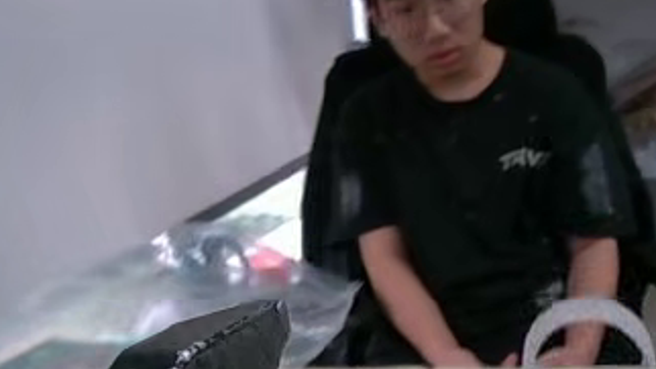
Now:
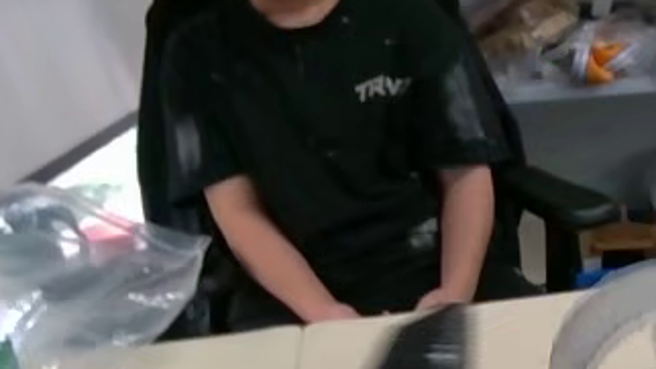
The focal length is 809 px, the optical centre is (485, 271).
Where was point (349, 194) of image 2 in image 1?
[484, 253]
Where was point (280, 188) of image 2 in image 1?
[423, 241]
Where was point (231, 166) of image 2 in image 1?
[384, 217]
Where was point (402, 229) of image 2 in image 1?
[529, 289]
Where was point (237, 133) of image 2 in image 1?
[392, 189]
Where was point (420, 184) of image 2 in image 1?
[550, 249]
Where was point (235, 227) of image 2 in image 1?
[380, 271]
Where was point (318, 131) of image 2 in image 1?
[463, 193]
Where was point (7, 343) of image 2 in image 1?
hidden
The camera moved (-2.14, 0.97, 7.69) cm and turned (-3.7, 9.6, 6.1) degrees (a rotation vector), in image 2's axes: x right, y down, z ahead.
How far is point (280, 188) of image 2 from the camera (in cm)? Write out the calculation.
In image 1: (423, 241)
Lens distortion: small
Corrected for the turn = (423, 241) rotated by (3.7, -9.6, -6.1) degrees = (277, 201)
Disparity in y = 201 - 188 = 13 px
Pixels from centre = 201 - 271 = -70 px
Depth = (focal length × move down - pixels from centre × move ahead) / disparity = (809 × 0.97 - (-70) × 7.69) / 13 = (784.73 - (-538.3)) / 13 = 1323.03 / 13 = 101.8 cm
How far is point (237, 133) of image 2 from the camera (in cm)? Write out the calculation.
In image 1: (392, 189)
Lens distortion: small
Corrected for the turn = (392, 189) rotated by (3.7, -9.6, -6.1) degrees = (238, 150)
Disparity in y = 150 - 133 = 17 px
Pixels from centre = 150 - 271 = -121 px
Depth = (focal length × move down - pixels from centre × move ahead) / disparity = (809 × 0.97 - (-121) × 7.69) / 17 = (784.73 - (-930.49)) / 17 = 1715.22 / 17 = 100.9 cm
